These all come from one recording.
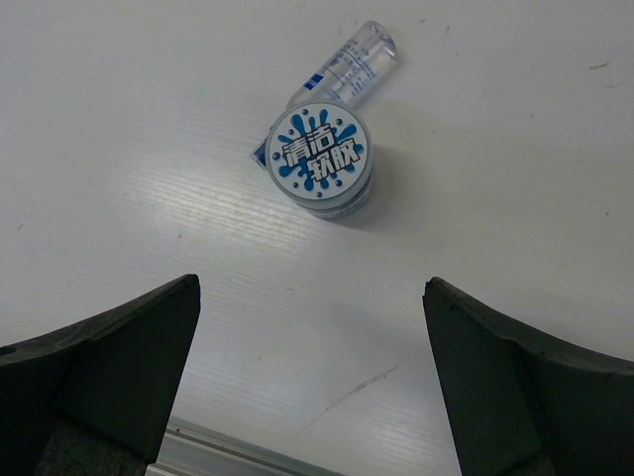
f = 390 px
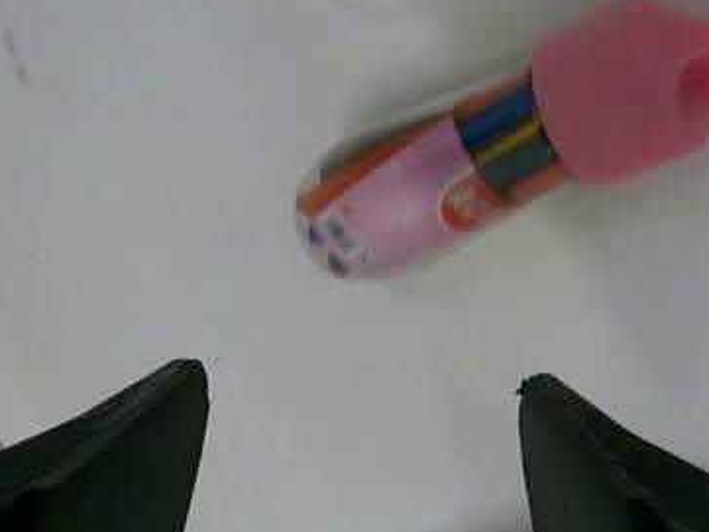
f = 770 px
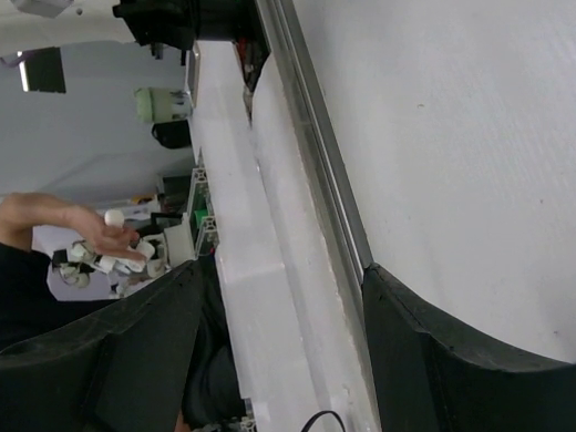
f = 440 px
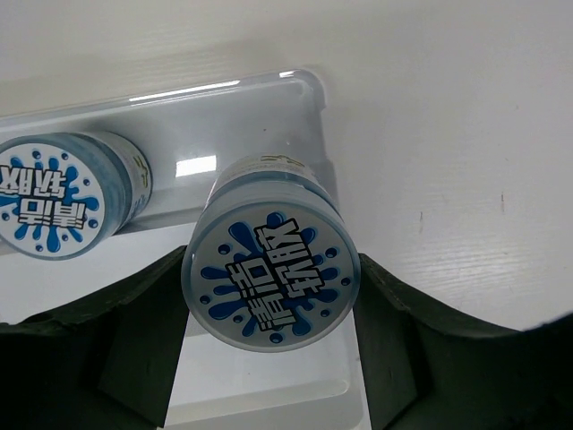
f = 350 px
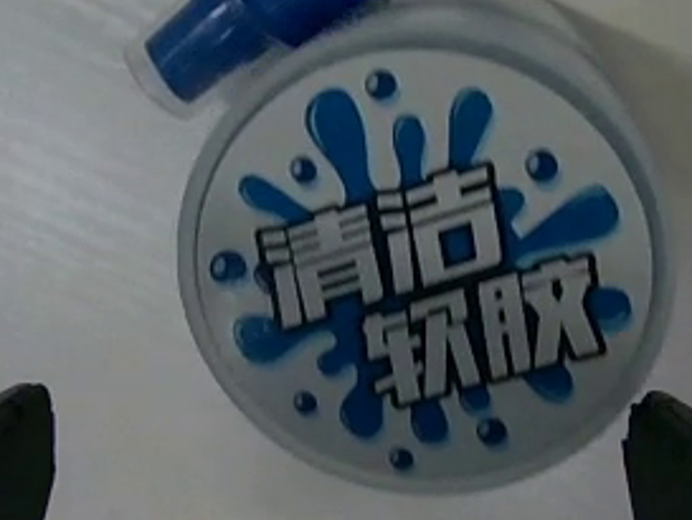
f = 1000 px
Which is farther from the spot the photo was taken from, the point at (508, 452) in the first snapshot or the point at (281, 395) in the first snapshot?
the point at (281, 395) in the first snapshot
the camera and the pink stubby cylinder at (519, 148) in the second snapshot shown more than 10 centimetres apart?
yes
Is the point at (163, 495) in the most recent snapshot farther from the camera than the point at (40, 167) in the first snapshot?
no
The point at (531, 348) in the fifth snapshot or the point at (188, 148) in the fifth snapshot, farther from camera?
the point at (188, 148) in the fifth snapshot
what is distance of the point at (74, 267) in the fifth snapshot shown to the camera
approximately 21.4 centimetres
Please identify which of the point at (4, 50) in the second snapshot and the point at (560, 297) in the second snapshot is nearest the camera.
the point at (560, 297) in the second snapshot
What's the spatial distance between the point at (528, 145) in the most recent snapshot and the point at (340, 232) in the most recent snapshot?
approximately 2.6 centimetres
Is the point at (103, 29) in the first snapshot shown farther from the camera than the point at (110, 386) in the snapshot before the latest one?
yes
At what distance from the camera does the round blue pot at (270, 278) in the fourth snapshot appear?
approximately 11.9 centimetres
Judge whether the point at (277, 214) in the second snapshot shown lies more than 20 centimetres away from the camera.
yes
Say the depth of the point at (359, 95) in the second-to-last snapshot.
approximately 23.7 centimetres
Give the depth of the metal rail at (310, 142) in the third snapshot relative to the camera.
approximately 44.1 centimetres
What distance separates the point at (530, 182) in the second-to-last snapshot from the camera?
approximately 26.3 centimetres
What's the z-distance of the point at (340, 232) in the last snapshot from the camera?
approximately 12.6 centimetres
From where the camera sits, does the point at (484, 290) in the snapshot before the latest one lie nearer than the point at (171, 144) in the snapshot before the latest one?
no
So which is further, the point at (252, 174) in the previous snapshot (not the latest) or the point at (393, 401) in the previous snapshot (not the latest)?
the point at (252, 174) in the previous snapshot (not the latest)
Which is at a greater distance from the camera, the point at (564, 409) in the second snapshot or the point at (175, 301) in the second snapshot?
the point at (175, 301) in the second snapshot
